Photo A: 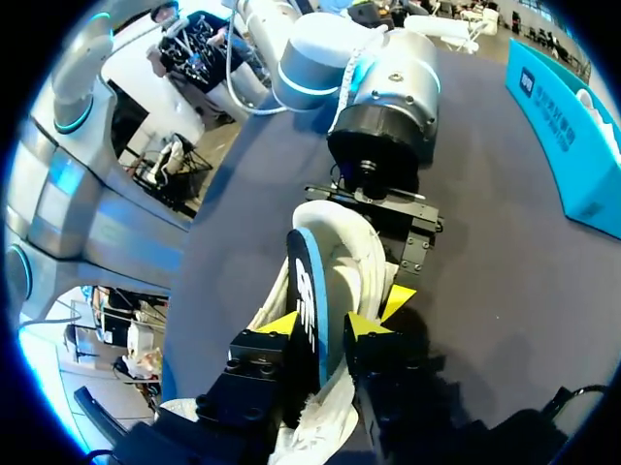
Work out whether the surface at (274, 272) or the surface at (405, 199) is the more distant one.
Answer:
surface at (274, 272)
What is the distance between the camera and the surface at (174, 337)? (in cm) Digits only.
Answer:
27.3
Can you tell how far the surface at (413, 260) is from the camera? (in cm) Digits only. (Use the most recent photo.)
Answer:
16.0
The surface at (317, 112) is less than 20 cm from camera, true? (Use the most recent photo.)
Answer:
No
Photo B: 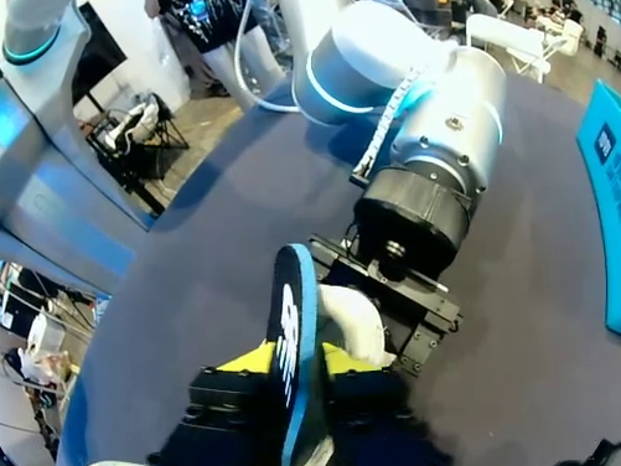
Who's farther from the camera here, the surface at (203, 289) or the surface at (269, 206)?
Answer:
surface at (269, 206)
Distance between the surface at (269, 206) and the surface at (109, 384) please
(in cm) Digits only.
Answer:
33.9
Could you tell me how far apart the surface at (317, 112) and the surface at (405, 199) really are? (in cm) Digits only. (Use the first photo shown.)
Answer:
29.4
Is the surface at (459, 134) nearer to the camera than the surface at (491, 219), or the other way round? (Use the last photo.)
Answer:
surface at (459, 134)
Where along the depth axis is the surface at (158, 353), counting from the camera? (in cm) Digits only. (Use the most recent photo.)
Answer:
24.6
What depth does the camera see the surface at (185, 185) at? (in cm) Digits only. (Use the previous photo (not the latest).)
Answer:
182.7
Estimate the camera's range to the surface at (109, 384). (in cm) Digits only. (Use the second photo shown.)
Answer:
23.2
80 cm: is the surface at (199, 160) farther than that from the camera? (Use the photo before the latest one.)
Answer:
Yes
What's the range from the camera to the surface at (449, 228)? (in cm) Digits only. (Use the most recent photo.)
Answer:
12.1
